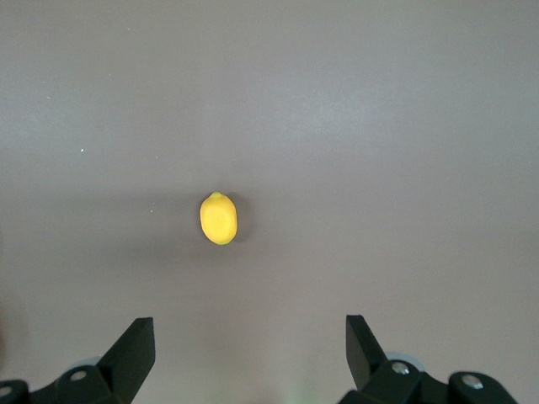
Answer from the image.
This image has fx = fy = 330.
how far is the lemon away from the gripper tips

approx. 0.382 m

